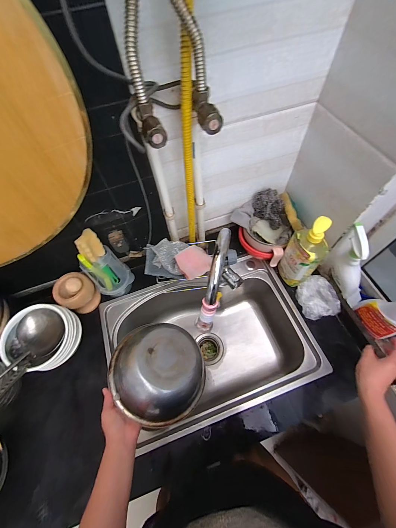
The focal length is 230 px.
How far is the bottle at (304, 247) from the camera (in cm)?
63.8
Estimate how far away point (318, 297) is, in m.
0.66
